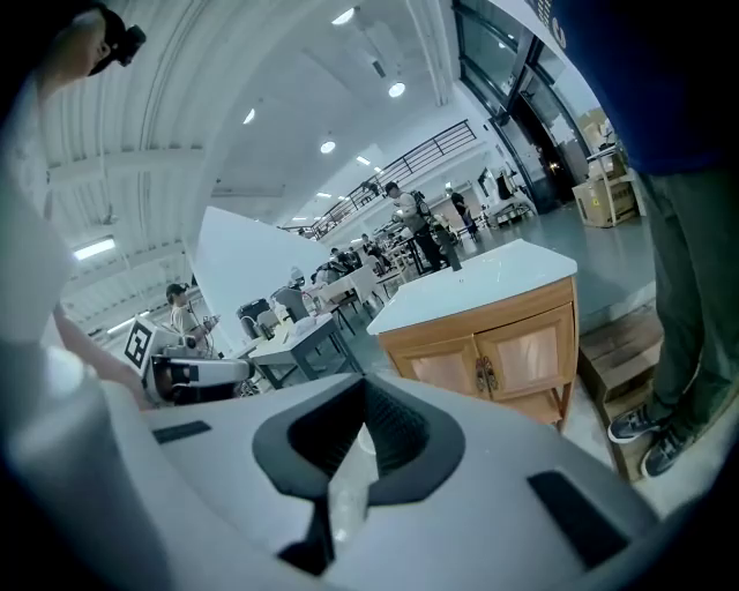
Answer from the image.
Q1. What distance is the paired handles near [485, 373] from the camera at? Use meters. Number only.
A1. 0.447

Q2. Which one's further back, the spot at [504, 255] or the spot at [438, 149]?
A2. spot at [438, 149]

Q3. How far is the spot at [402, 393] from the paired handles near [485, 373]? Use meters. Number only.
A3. 0.540

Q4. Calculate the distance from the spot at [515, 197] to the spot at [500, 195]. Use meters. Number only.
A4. 0.526

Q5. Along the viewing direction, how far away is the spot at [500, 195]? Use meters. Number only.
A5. 3.475

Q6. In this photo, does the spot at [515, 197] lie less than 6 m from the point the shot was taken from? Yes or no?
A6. yes

